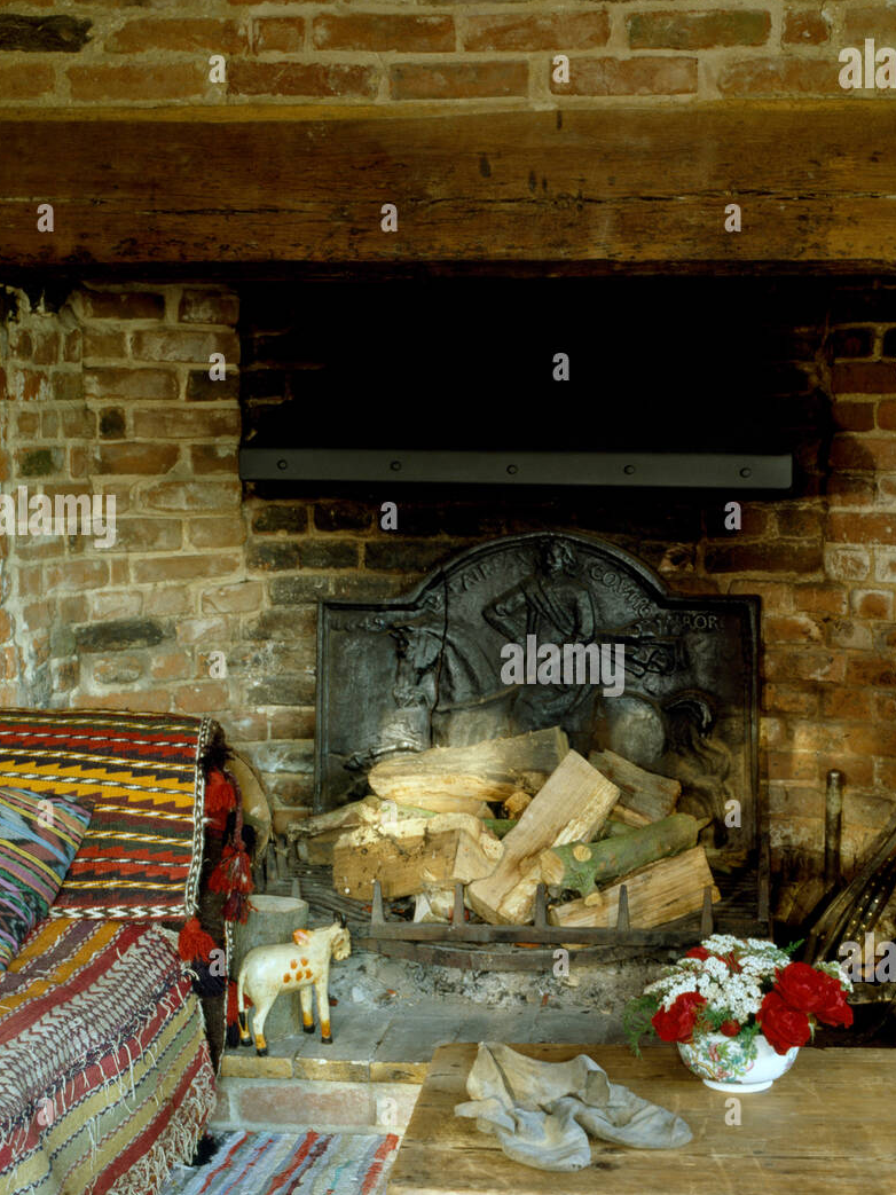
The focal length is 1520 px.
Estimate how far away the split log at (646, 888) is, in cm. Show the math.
Edge pixels: (555, 924), (708, 862)
Physical size ≈ 37.1 cm
Size in the image = √((708 - 555)² + (924 - 862)²) = 165 px
Depth = focal length · physical size / size in the image = 1520 · 37.1 / 165 = 341.8 cm
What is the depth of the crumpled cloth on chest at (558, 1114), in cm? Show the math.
Edge pixels: (454, 1107), (690, 1140)
Physical size ≈ 34.1 cm
Size in the image = √((690 - 454)² + (1140 - 1107)²) = 238 px
Depth = focal length · physical size / size in the image = 1520 · 34.1 / 238 = 217.8 cm
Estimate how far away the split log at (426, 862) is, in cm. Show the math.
Edge pixels: (333, 870), (499, 842)
Physical size ≈ 39.1 cm
Size in the image = √((499 - 333)² + (870 - 842)²) = 168 px
Depth = focal length · physical size / size in the image = 1520 · 39.1 / 168 = 353.8 cm
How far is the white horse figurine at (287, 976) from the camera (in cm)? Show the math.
Edge pixels: (327, 926), (326, 1042)
Physical size ≈ 24.1 cm
Size in the image = √((327 - 326)² + (1042 - 926)²) = 116 px
Depth = focal length · physical size / size in the image = 1520 · 24.1 / 116 = 315.8 cm
